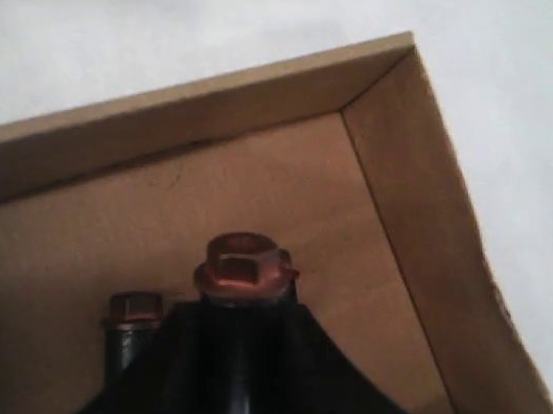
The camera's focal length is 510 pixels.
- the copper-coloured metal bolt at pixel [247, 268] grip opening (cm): 2
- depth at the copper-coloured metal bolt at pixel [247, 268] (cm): 10
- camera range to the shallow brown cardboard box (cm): 17
